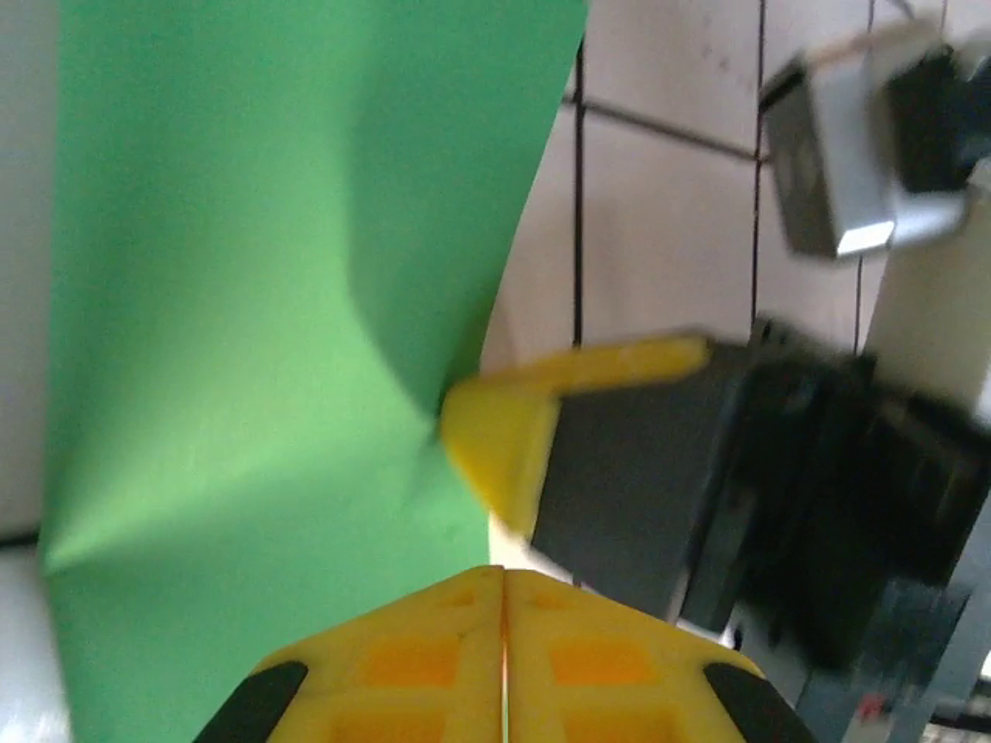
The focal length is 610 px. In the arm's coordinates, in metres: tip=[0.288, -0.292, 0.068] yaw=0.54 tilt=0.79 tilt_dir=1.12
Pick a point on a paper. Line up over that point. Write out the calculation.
Paper: at (294, 178)
Where the gripper would land: (334, 514)
Offset right in the image ~ -0.008 m
Offset up in the image ~ 0.072 m
Image right, in the arm's axes = (cos(yaw), sin(yaw)) = (cos(0.54), sin(0.54)) = (0.858, 0.514)
Image up, in the arm's axes = (-sin(yaw), cos(yaw)) = (-0.514, 0.858)
Move = offset right * image right + offset up * image up = -0.008 * (0.858, 0.514) + 0.072 * (-0.514, 0.858) = (-0.044, 0.058) m
Goal = tip + move = (0.288, -0.292) + (-0.044, 0.058) = (0.244, -0.234) m
Length of the move = sqrt((-0.044)**2 + 0.058**2) = 0.073 m
Already lined up (within 0.02 m)? 0.073 >= 0.02, so no
